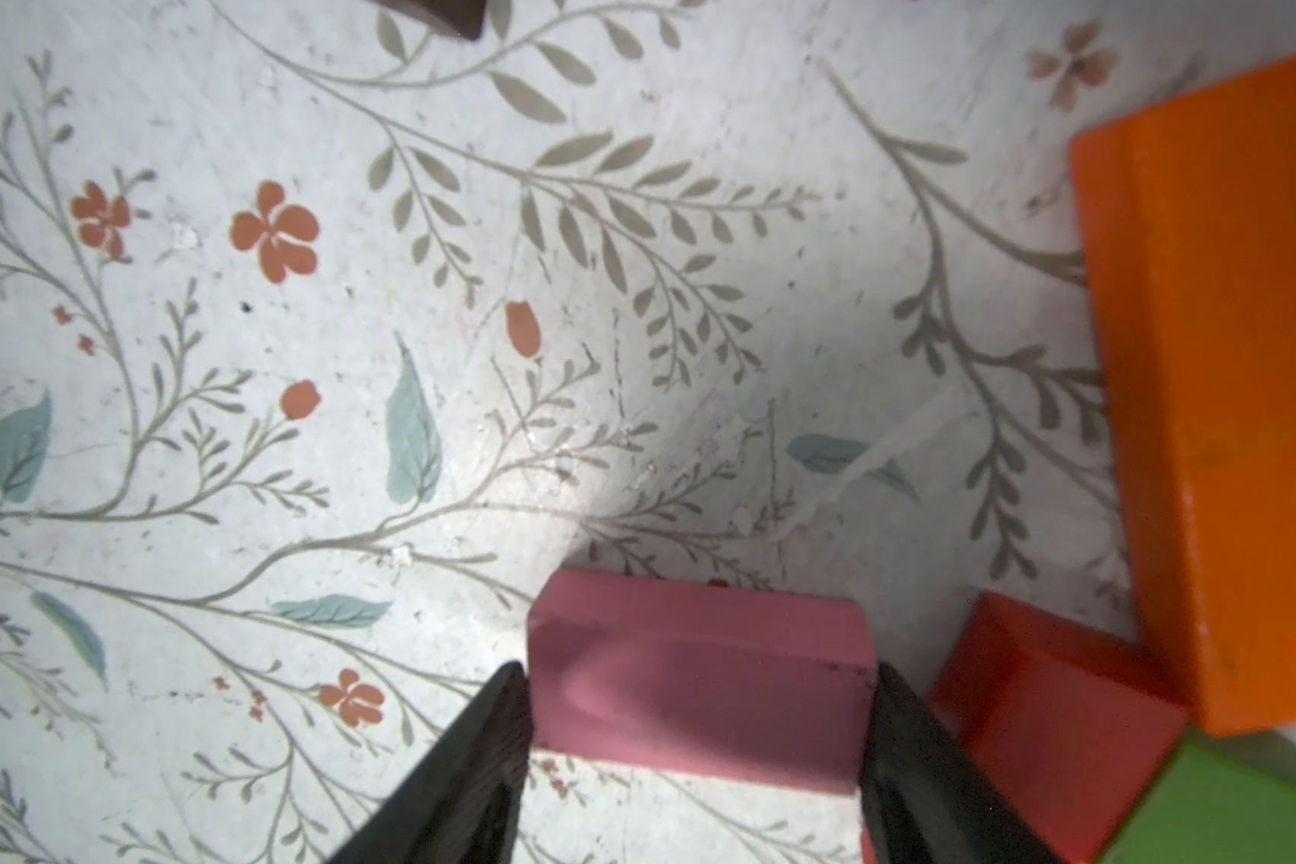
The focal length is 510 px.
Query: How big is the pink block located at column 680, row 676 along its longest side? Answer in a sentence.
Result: The physical length of the pink block located at column 680, row 676 comes to roughly 5.9 cm.
